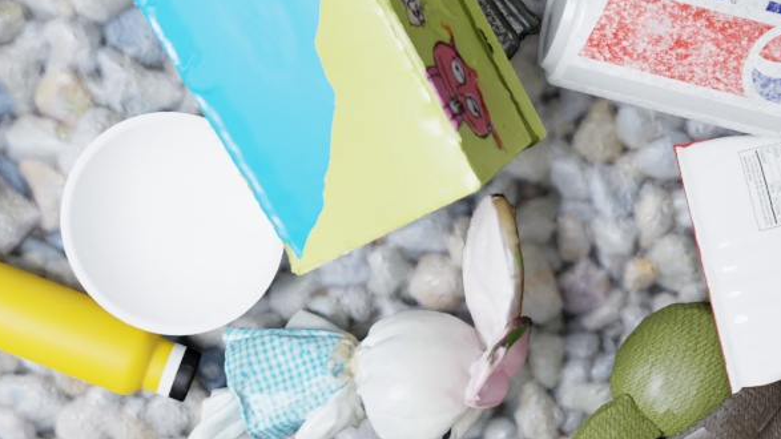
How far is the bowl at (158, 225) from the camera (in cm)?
61.9
